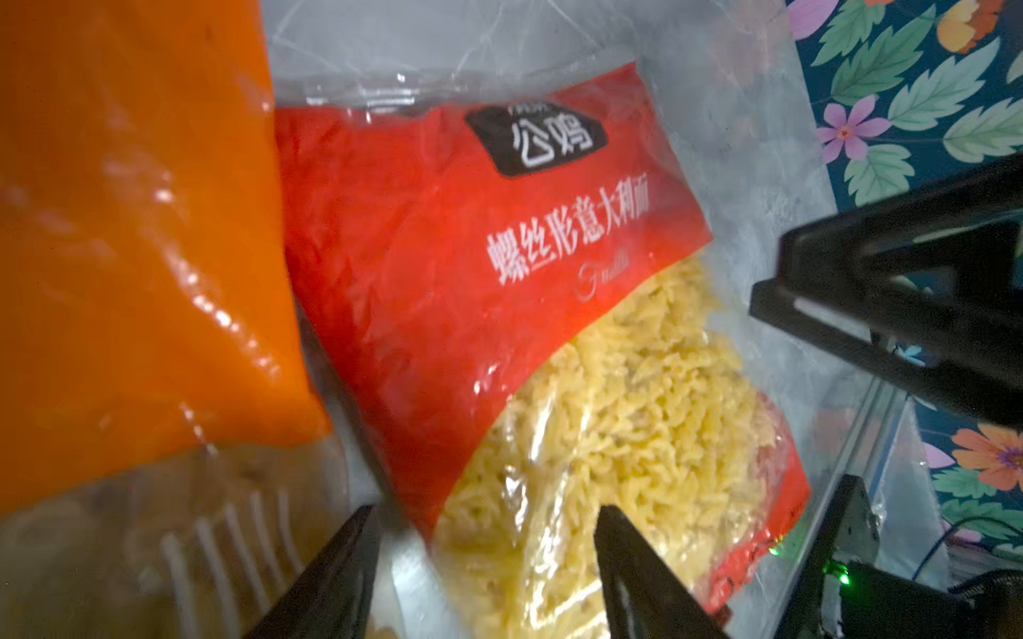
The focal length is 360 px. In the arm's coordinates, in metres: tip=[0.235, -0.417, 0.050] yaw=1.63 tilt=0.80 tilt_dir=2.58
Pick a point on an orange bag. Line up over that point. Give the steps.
Orange bag: at (151, 336)
Going straight down, the gripper lands at: (483, 516)
Error right in the image: about -0.073 m
Error up in the image: about 0.042 m
Image right, in the arm's axes = (cos(yaw), sin(yaw)) = (cos(1.63), sin(1.63)) = (-0.059, 0.998)
Image up, in the arm's axes = (-sin(yaw), cos(yaw)) = (-0.998, -0.059)
Move = error right * image right + error up * image up = -0.073 * (-0.059, 0.998) + 0.042 * (-0.998, -0.059) = (-0.038, -0.075) m
New position = tip + move = (0.235, -0.417) + (-0.038, -0.075) = (0.197, -0.492) m
Length of the move = sqrt((-0.038)^2 + (-0.075)^2) = 0.084 m
Lined up to begin with (within 0.02 m)? 0.084 >= 0.02, so no
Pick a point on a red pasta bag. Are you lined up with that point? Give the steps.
Red pasta bag: at (495, 236)
Going straight down, the gripper lands at: (483, 516)
Error right in the image: about -0.002 m
Error up in the image: about 0.073 m
Image right, in the arm's axes = (cos(yaw), sin(yaw)) = (cos(1.63), sin(1.63)) = (-0.059, 0.998)
Image up, in the arm's axes = (-sin(yaw), cos(yaw)) = (-0.998, -0.059)
Move = error right * image right + error up * image up = -0.002 * (-0.059, 0.998) + 0.073 * (-0.998, -0.059) = (-0.073, -0.006) m
New position = tip + move = (0.235, -0.417) + (-0.073, -0.006) = (0.162, -0.423) m
Length of the move = sqrt((-0.073)^2 + (-0.006)^2) = 0.073 m
Lined up (within 0.02 m)? 0.073 >= 0.02, so no
